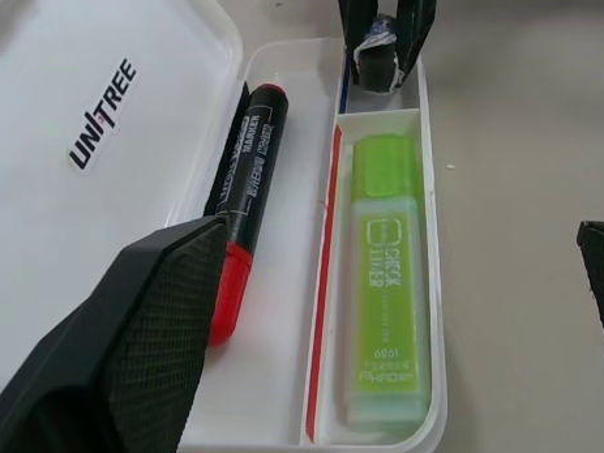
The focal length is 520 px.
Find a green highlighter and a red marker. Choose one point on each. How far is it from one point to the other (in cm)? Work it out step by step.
Green highlighter: pixel (385, 280), depth ≈ 17.5 cm
Red marker: pixel (243, 200), depth ≈ 19.5 cm
Gap across the image ≈ 6.0 cm
Depth gap = 19.5 − 17.5 = 2.0 cm
Total distance = √(gap across the image² + depth gap²) = √(6.0² + 2.0²) = 6.3 cm
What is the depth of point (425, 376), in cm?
15.0
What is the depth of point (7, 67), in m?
0.136
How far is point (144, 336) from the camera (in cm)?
6.5
